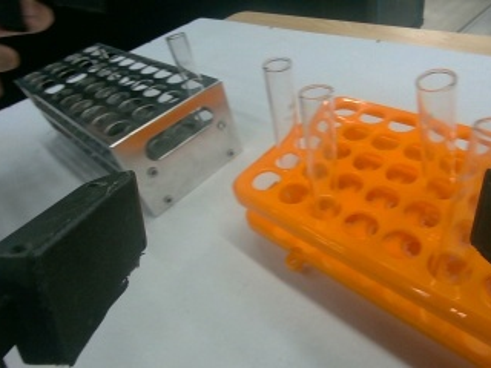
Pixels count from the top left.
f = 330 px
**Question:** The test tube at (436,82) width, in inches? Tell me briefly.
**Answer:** The test tube at (436,82): about 0.5 in.

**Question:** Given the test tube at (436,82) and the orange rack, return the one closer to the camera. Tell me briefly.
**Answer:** Pretty sure it's the test tube.

